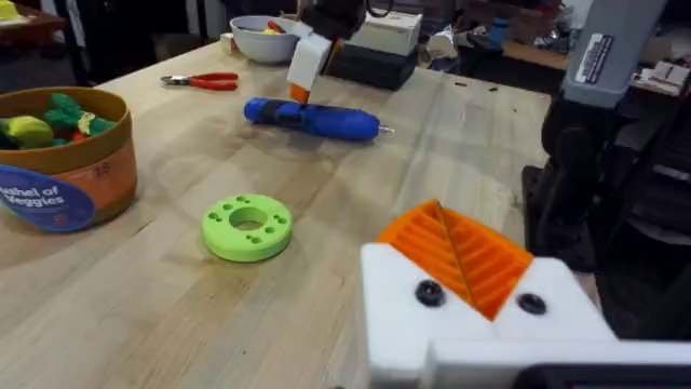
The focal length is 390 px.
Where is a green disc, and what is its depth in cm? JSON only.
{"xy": [248, 220], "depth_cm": 42.0}
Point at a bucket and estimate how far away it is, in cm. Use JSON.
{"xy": [68, 184], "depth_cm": 34.6}
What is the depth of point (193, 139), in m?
0.554
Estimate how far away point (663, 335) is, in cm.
24.9
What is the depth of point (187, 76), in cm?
74.5
